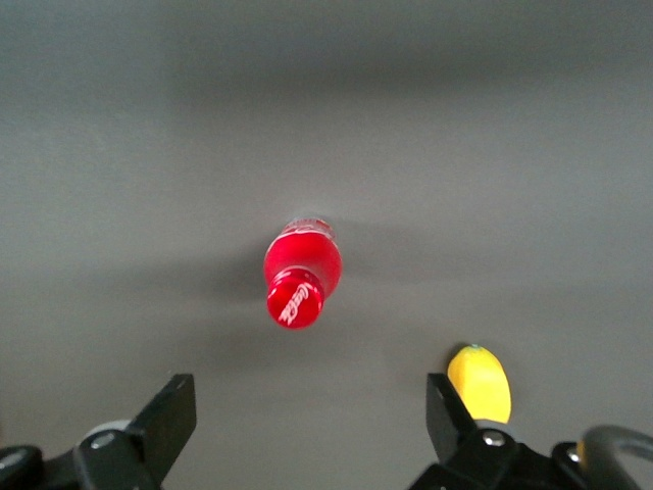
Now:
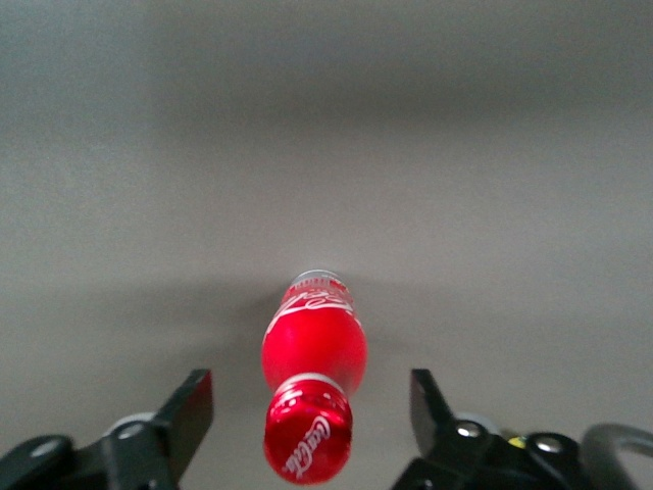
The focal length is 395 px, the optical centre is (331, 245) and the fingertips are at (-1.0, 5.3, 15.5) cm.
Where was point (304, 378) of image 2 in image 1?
[292, 268]
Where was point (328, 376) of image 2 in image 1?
[308, 267]
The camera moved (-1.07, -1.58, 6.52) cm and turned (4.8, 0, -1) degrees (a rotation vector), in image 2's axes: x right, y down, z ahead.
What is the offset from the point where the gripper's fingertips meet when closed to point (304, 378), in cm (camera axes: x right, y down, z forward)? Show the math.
In image 1: (292, 268)
Lens distortion: small
Corrected for the turn = (292, 268) rotated by (-4.8, 0, 1) degrees = (291, 301)
Parallax in y = 301 - 378 = -77 px
Pixels from centre = 301 - 245 = 56 px
Depth = (focal length × move down - pixels from centre × move ahead) / parallax = (395 × (-1.58) - 56 × 6.52) / (-77) = (-624.1 - 365.12) / (-77) = -989.22 / (-77) = 12.8 cm
Right of the camera = (x - centre x) × depth / focal length = (304 - 331) × 12.8 / 395 = -0.9 cm
Down from the camera = (y - centre y) × depth / focal length = (378 - 245) × 12.8 / 395 = 4.3 cm
From the fingertips = (right, down, depth) - fingertips = (-0.9, 4.3, 12.8) - (-1.0, 5.3, 15.5) = (0.1, -1.0, -2.7) cm
Between the fingers? maybe
